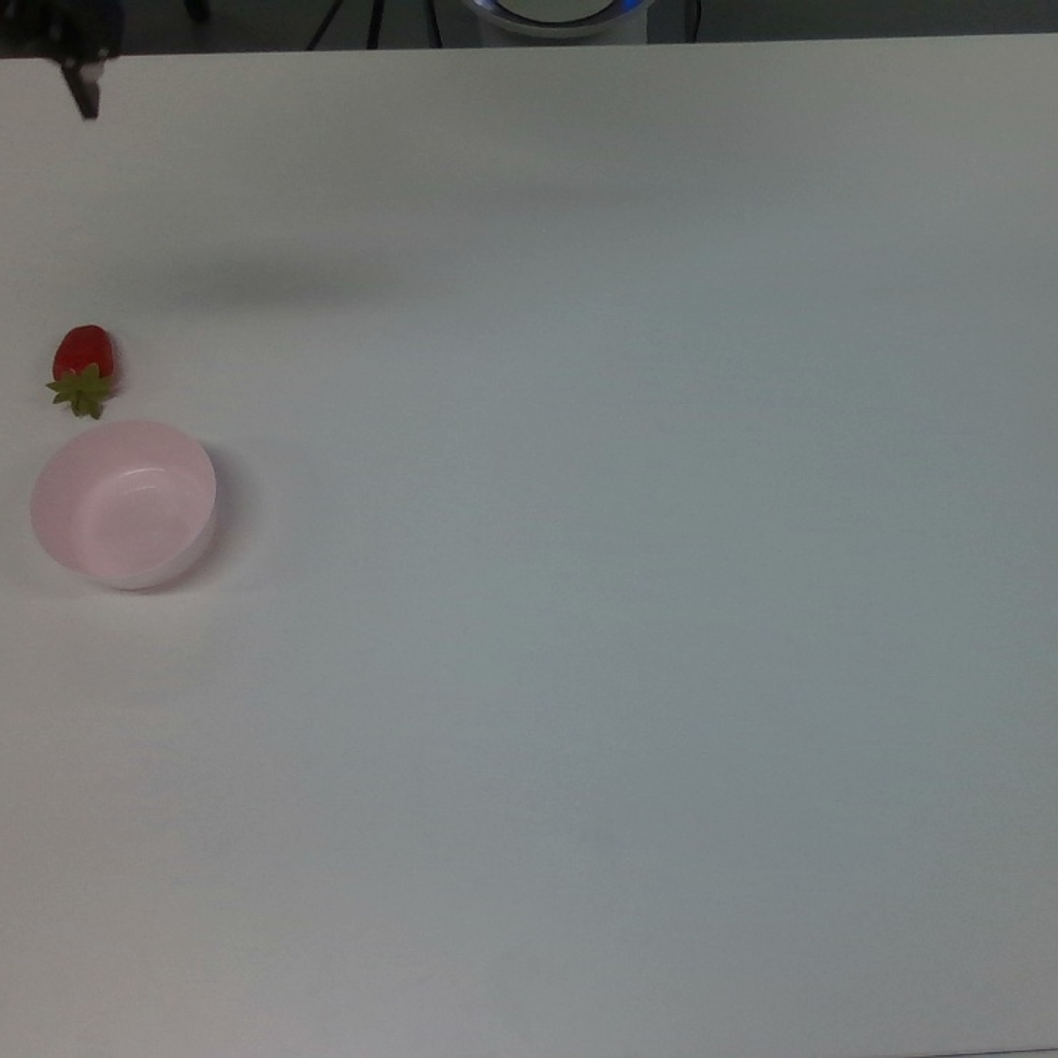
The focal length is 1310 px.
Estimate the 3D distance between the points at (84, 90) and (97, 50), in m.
0.036
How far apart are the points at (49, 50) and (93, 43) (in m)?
0.023
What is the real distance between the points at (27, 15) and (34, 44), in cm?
1.6
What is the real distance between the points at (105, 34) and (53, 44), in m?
0.027
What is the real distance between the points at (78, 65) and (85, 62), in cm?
0.7
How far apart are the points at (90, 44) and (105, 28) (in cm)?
1.2
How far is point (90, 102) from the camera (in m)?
0.669
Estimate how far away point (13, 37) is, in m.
0.615
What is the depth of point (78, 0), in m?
0.604
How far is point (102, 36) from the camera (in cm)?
62.5
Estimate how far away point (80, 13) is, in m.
0.611
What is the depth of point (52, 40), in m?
0.627
